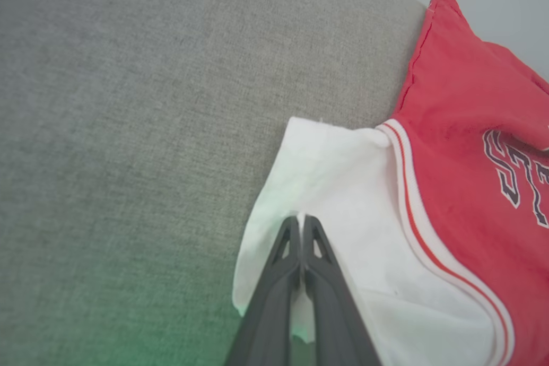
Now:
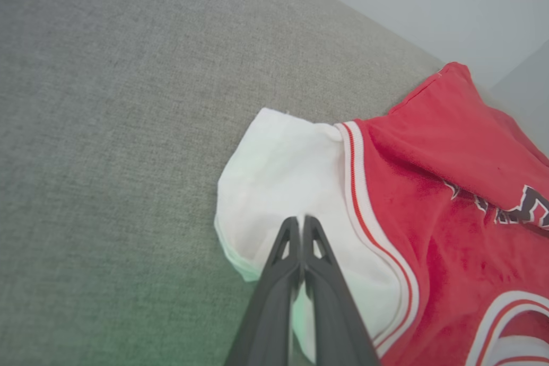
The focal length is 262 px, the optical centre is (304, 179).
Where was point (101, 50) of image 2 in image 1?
[165, 25]
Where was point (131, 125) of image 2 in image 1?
[200, 111]
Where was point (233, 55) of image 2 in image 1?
[302, 38]
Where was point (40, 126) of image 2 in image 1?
[102, 107]
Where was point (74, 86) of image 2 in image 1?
[138, 64]
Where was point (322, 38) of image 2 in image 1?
[392, 24]
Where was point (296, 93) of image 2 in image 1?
[369, 83]
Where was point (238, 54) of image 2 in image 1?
[308, 37]
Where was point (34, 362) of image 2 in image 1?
out of view
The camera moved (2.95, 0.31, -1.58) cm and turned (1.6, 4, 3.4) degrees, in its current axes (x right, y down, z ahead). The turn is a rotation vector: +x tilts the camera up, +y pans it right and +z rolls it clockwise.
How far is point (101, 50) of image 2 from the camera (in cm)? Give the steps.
In image 1: (165, 25)
Lens distortion: too large to triangulate
Depth by eye ≈ 13.4 cm
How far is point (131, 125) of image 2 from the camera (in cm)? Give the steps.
In image 1: (200, 111)
Lens distortion: small
With the camera's turn undone = (200, 111) rotated by (-1.6, -4, -3.4) degrees = (175, 124)
Parallax in x = 175 − 131 = 44 px
Pixels from centre = 175 − 304 = -129 px
Depth = (focal length × move right − pixels from centre × move ahead) ÷ parallax = (262 × 2.95 − (-129) × (-1.58)) ÷ 44 = (772.9 − 203.82) ÷ 44 = 569.08 ÷ 44 = 12.9 cm
